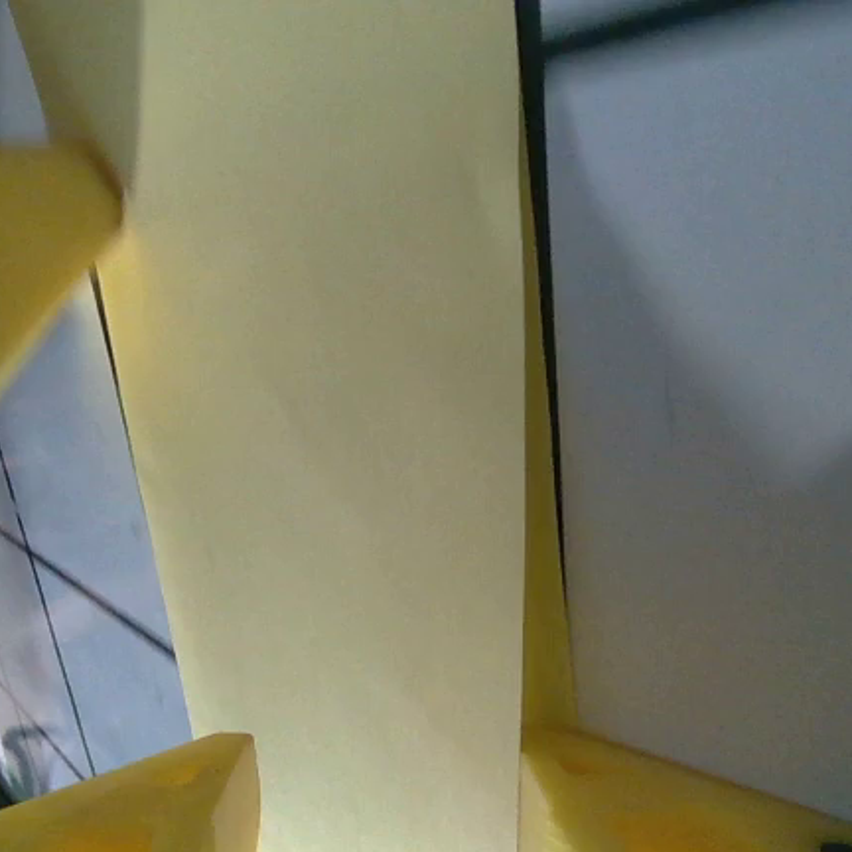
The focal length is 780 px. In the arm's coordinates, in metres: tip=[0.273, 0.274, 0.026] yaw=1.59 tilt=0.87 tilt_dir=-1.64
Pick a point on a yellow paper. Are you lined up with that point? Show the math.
Yellow paper: pixel (314, 275)
Going straight down, the gripper lands at: (457, 715)
Offset right in the picture ≈ -0.023 m
Offset up in the picture ≈ 0.054 m
Picture right, in the arm's axes = (cos(yaw), sin(yaw)) = (cos(1.59), sin(1.59)) = (-0.019, 1.000)
Picture up, in the arm's axes = (-sin(yaw), cos(yaw)) = (-1.000, -0.019)
Move = offset right × picture right + offset up × picture up = -0.023 × (-0.019, 1.000) + 0.054 × (-1.000, -0.019) = (-0.054, -0.024) m
New position = tip + move = (0.273, 0.274) + (-0.054, -0.024) = (0.219, 0.250) m
Distance to move = √((-0.054)² + (-0.024)²) = 0.059 m
Lined up (within 0.02 m)? 0.059 ≥ 0.02, so no
